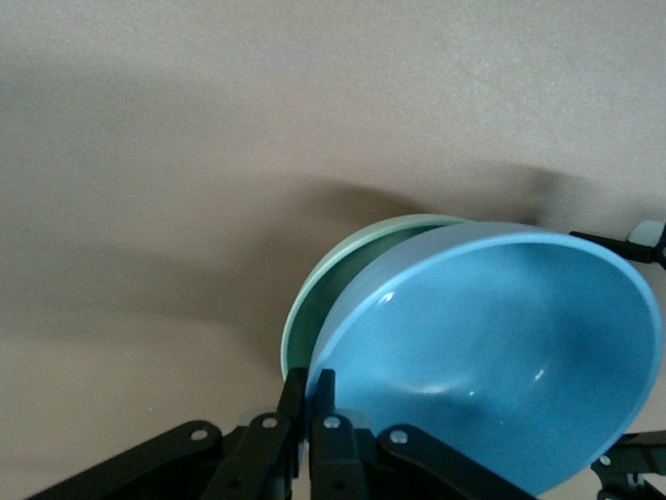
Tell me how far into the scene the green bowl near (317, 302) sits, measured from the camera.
about 0.183 metres
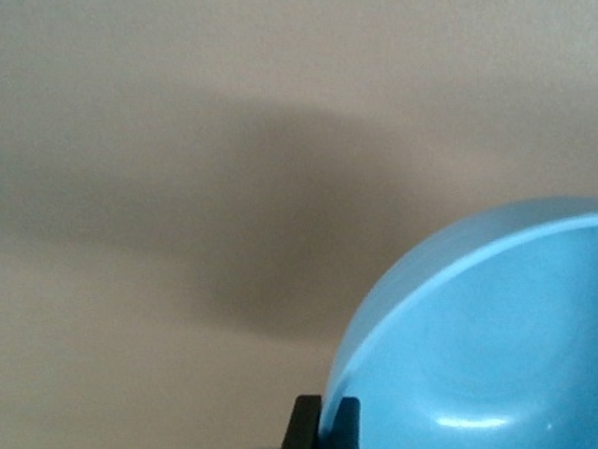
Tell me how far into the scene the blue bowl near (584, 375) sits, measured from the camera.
about 0.176 metres
